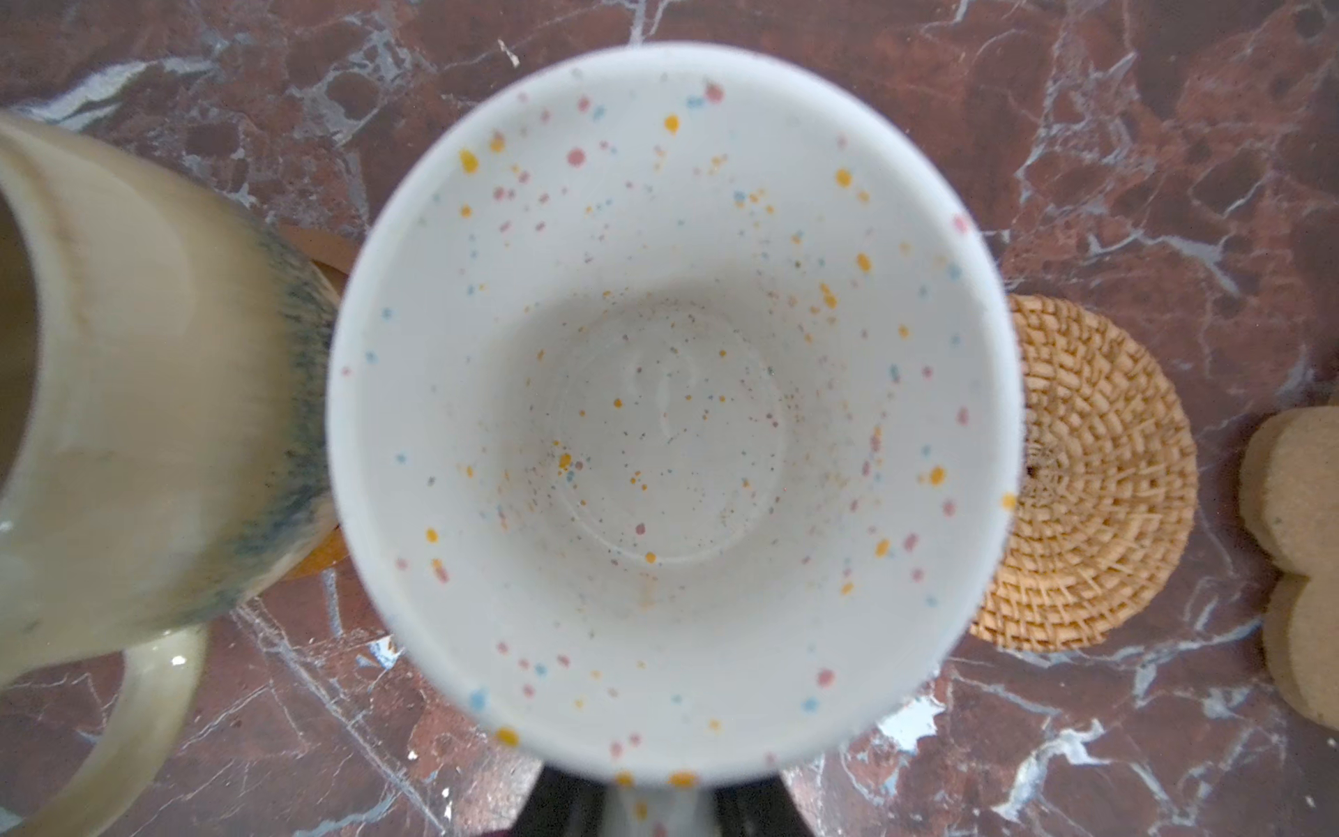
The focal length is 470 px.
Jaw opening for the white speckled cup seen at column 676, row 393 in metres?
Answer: Width-wise, the white speckled cup seen at column 676, row 393 comes in at 0.088 m.
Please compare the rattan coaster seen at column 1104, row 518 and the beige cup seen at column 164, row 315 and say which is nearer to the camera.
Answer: Between the beige cup seen at column 164, row 315 and the rattan coaster seen at column 1104, row 518, the nearer to the camera turns out to be the beige cup.
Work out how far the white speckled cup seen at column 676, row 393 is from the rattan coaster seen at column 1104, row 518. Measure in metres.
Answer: The direct distance between the white speckled cup seen at column 676, row 393 and the rattan coaster seen at column 1104, row 518 works out to 0.144 m.
